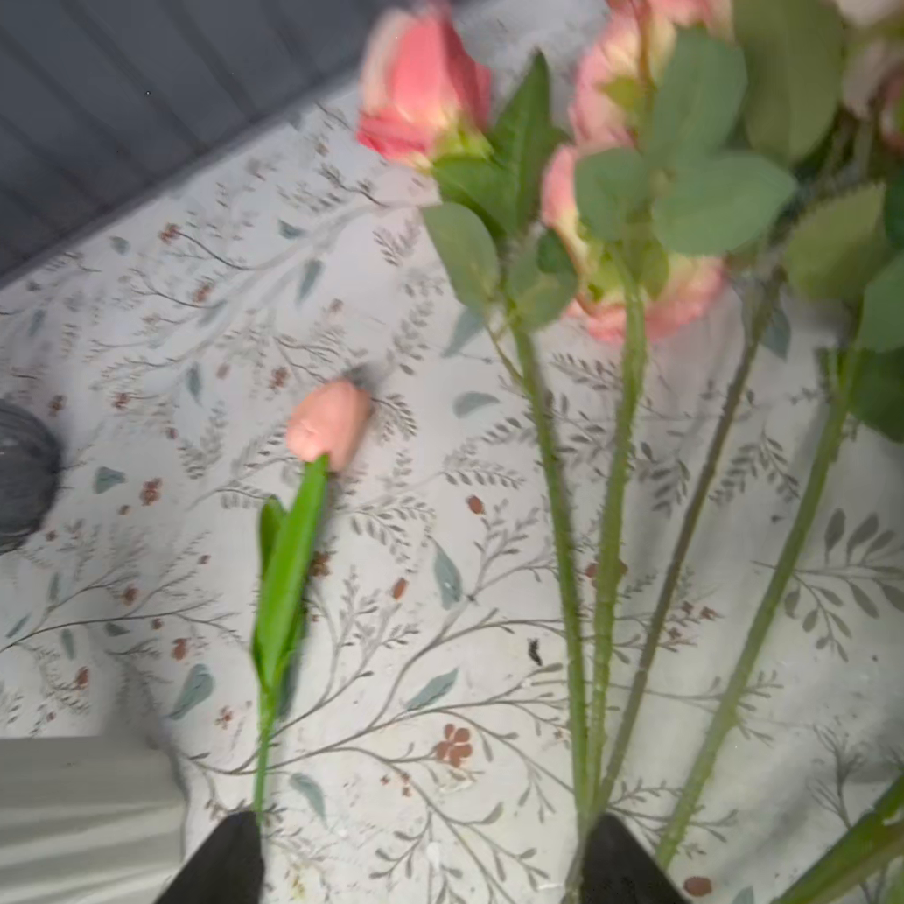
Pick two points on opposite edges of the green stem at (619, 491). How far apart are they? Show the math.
Actual span ≈ 17.8 cm
Edge pixels: (594, 784), (637, 281)
Span in pixels = sqrt((637 - 594)^2 + (784 - 281)^2) = 505 px
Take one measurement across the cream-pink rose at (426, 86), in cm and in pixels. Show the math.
Actual span ≈ 6.6 cm
Edge pixels: (359, 83), (489, 89)
Span in pixels = sqrt((489 - 359)^2 + (89 - 83)^2) = 130 px
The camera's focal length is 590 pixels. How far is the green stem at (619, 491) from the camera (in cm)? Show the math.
Depth = focal length * actual span / span in pixels = 590 * 17.8 / 505 = 20.8 cm
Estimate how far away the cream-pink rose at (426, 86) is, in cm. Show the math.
Depth = focal length * actual span / span in pixels = 590 * 6.6 / 130 = 30.0 cm
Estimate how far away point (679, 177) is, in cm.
20.4
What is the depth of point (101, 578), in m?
0.37
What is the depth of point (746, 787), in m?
0.20
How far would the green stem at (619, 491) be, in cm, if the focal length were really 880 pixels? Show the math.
Depth = focal length * actual span / span in pixels = 880 * 17.8 / 505 = 31.0 cm
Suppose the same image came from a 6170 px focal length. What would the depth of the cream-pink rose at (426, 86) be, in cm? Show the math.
Depth = focal length * actual span / span in pixels = 6170 * 6.6 / 130 = 313.2 cm
